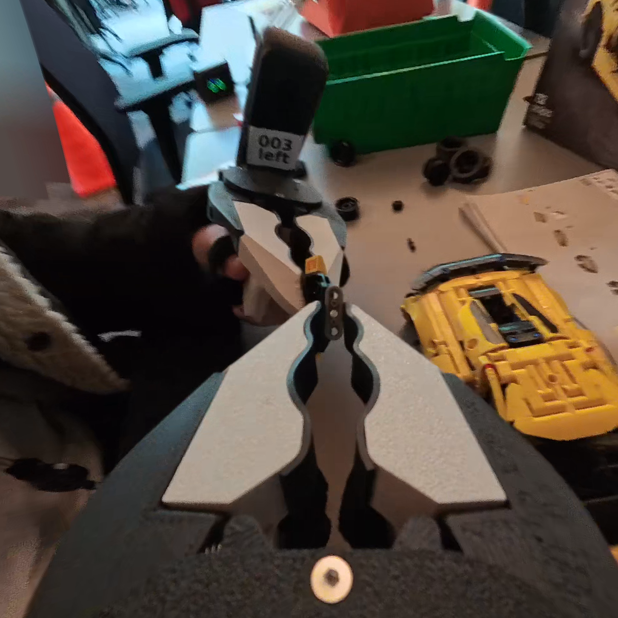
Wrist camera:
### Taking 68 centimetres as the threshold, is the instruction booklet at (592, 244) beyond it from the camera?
no

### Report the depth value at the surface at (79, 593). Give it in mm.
Close to 51 millimetres.

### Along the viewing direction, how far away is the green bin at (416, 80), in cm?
Around 47.4 centimetres.

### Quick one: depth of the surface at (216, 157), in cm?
Maybe 63.2 centimetres.

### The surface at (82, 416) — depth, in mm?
315 millimetres, roughly.

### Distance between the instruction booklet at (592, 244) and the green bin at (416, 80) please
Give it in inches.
Around 12.1 inches, point to point.

